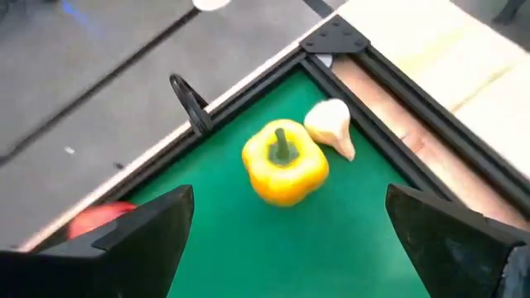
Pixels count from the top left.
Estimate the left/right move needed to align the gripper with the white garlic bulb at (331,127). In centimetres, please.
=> right: 5.1 cm
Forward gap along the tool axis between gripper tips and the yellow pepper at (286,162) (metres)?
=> 0.119 m
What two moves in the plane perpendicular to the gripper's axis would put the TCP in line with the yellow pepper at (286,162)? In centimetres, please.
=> right: 0.3 cm / down: 3.7 cm
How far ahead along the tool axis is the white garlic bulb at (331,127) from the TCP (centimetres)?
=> 16.7 cm
